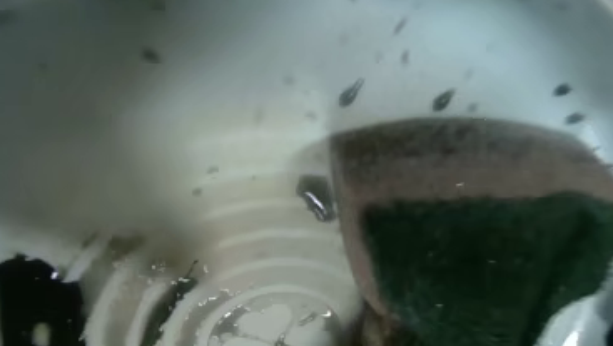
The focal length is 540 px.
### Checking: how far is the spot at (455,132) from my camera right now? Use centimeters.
9.9 centimeters

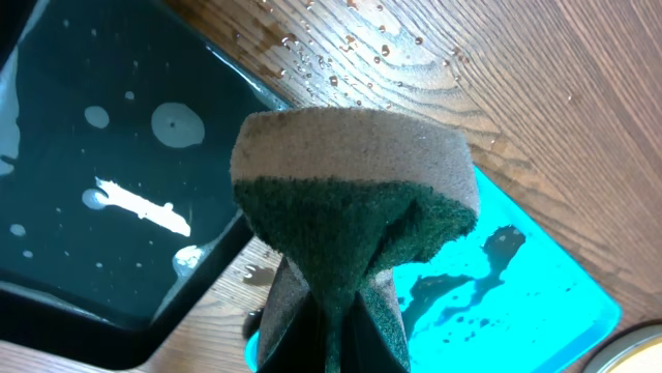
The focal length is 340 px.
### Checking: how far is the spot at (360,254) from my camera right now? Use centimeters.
7.2 centimeters

